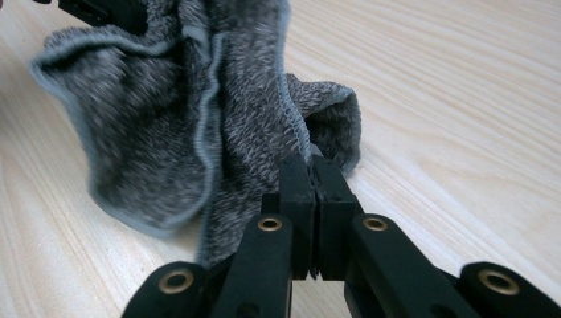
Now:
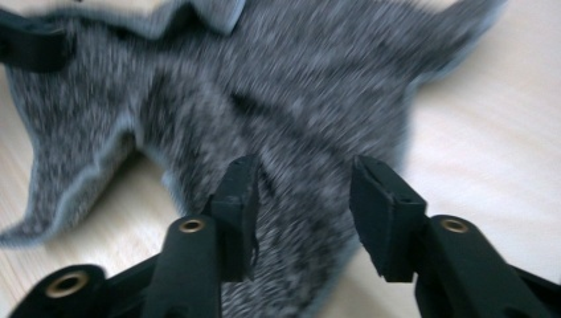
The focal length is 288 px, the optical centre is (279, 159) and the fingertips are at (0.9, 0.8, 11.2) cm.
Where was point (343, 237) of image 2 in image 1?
[343, 176]
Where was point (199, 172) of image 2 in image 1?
[227, 129]
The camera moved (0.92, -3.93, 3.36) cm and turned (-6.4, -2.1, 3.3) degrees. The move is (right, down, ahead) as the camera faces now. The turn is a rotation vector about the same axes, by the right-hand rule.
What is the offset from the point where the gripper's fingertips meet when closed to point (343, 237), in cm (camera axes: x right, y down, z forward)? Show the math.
Same point in image 1: (343, 176)
Lens distortion: small
Without the rotation = (343, 176) rotated by (6.4, 2.1, -3.3) degrees = (354, 140)
Parallax in y = 140 − 237 = -97 px
Pixels from centre = 140 − 159 = -19 px
Depth = (focal length × move down − pixels from centre × move ahead) / parallax = (288 × (-3.93) − (-19) × 3.36) / (-97) = (-1131.84 − (-63.84)) / (-97) = -1068 / (-97) = 11.0 cm
Right of the camera = (x − centre x) × depth / focal length = (343 − 279) × 11.0 / 288 = 2.4 cm
Down from the camera = (y − centre y) × depth / focal length = (237 − 159) × 11.0 / 288 = 3.0 cm
From the fingertips = (right, down, depth) − fingertips = (2.4, 3.0, 11.0) − (0.9, 0.8, 11.2) = (1.5, 2.2, -0.2) cm
Between the fingers? no
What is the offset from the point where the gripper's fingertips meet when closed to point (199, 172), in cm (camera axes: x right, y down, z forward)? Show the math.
Same point in image 1: (227, 129)
Lens distortion: small
Without the rotation = (227, 129) rotated by (6.4, 2.1, -3.3) degrees = (234, 99)
Parallax in y = 99 − 172 = -73 px
Pixels from centre = 99 − 159 = -60 px
Depth = (focal length × move down − pixels from centre × move ahead) / parallax = (288 × (-3.93) − (-60) × 3.36) / (-73) = (-1131.84 − (-201.6)) / (-73) = -930.24 / (-73) = 12.7 cm
Right of the camera = (x − centre x) × depth / focal length = (199 − 279) × 12.7 / 288 = -3.5 cm
Down from the camera = (y − centre y) × depth / focal length = (172 − 159) × 12.7 / 288 = 0.6 cm
From the fingertips = (right, down, depth) − fingertips = (-3.5, 0.6, 12.7) − (0.9, 0.8, 11.2) = (-4.4, -0.2, 1.5) cm
Between the fingers? maybe
